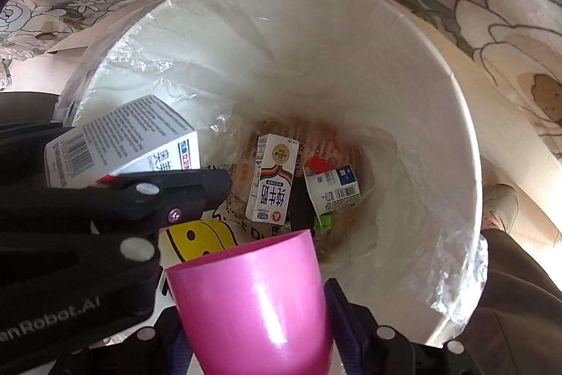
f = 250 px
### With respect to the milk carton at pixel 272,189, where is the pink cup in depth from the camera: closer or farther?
closer

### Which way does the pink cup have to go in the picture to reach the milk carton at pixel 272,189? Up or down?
up

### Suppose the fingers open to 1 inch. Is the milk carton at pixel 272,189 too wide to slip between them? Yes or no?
yes

